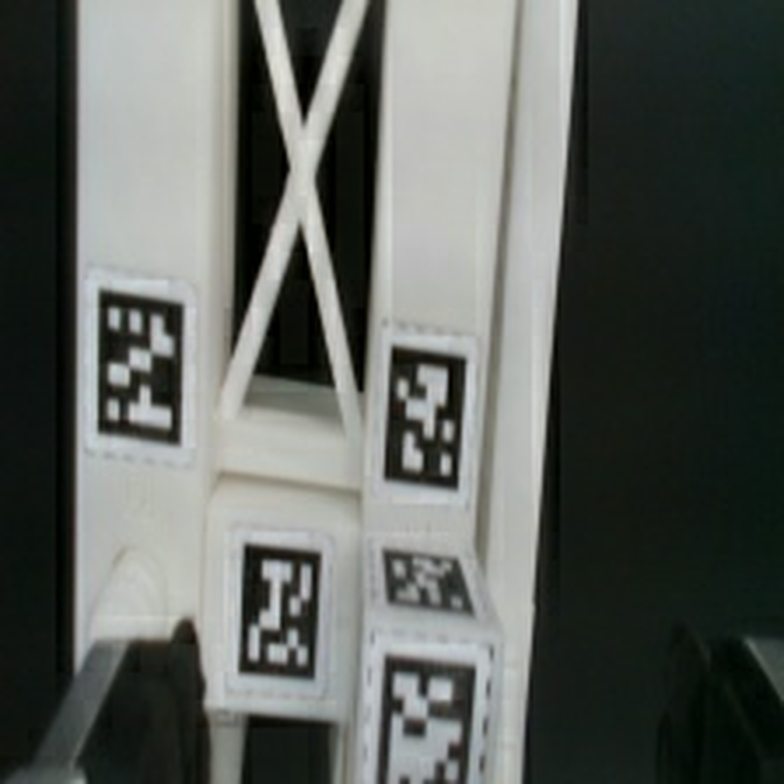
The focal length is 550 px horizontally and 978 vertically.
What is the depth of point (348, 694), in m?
0.147
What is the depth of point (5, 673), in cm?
23.8
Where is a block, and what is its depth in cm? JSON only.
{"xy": [432, 635], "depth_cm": 11.4}
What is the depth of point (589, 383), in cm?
24.4
